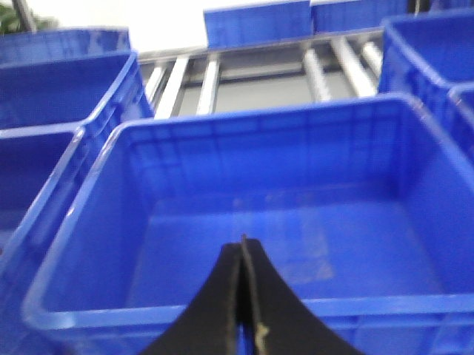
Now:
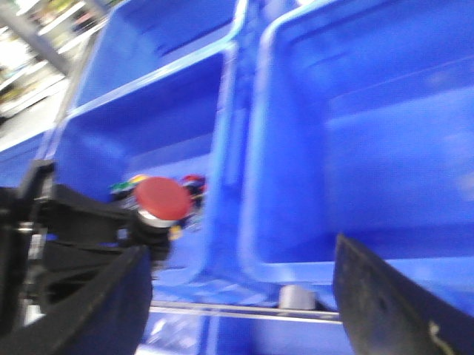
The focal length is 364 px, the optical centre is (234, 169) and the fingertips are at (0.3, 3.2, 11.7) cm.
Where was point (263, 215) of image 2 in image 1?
[60, 272]
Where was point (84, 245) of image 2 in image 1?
out of view
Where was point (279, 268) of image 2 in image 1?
[62, 316]
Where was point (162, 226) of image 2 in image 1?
out of view
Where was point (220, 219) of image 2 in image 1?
[9, 276]
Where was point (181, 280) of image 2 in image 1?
out of view
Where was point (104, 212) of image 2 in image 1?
out of view
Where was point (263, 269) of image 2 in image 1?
[44, 317]
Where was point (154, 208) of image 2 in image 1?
out of view
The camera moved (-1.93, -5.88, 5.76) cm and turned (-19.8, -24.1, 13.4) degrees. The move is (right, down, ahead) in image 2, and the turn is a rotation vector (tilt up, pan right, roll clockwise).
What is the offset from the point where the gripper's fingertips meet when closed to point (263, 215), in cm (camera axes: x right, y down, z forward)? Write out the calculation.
Match in image 1: (60, 272)
Lens distortion: small
With the camera's turn undone = (60, 272) rotated by (19.8, 24.1, -13.4) degrees = (239, 155)
Shift in y = 155 − 215 = -60 px
Pixels from centre = 155 − 169 = -14 px
Depth = (focal length × move down − pixels from centre × move ahead) / shift = (364 × (-5.88) − (-14) × 5.76) / (-60) = (-2140.32 − (-80.64)) / (-60) = -2059.68 / (-60) = 34.3 cm
Right of the camera = (x − centre x) × depth / focal length = (263 − 234) × 34.3 / 364 = 2.7 cm
Down from the camera = (y − centre y) × depth / focal length = (215 − 169) × 34.3 / 364 = 4.3 cm
From the fingertips = (right, down, depth) − fingertips = (2.7, 4.3, 34.3) − (0.3, 3.2, 11.7) = (2.4, 1.1, 22.6) cm
If I closed now, would that point be between the fingertips? no
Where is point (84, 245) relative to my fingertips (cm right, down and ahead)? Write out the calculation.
Match in image 1: out of view, so can't triangulate
Depth ≈ 23.5 cm
Right of the camera = (x − centre x) × depth / focal length = (84 − 234) × 23.5 / 364 = -9.7 cm
Down from the camera = (y − centre y) × depth / focal length = (245 − 169) × 23.5 / 364 = 4.9 cm
From the fingertips = (right, down, depth) − fingertips = (-9.7, 4.9, 23.5) − (0.3, 3.2, 11.7) = (-10.0, 1.7, 11.8) cm
If I closed now, would that point be between the fingertips? no
